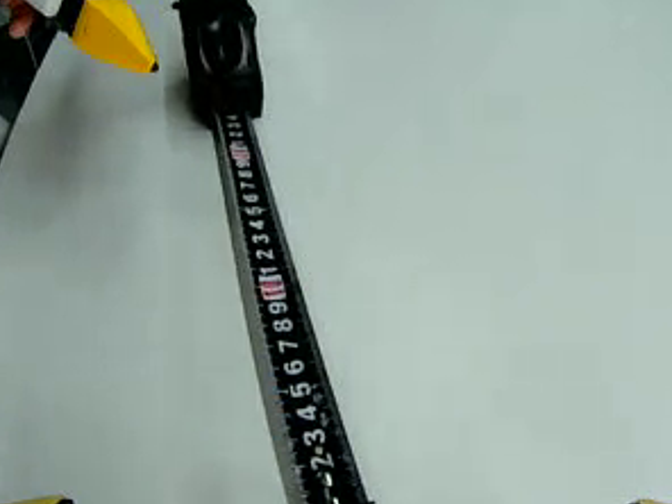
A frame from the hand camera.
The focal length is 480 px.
Q1. What's the z-distance of the black tape blade at pixel column 282, row 337 from the camera? Roughly is fine. Don't use digits.
A1. twenty centimetres

Q2. What distance is point column 400, row 355 from the camera at? Roughly is fine. Don't use digits.
A2. twenty centimetres

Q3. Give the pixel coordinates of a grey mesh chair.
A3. no grey mesh chair in this image

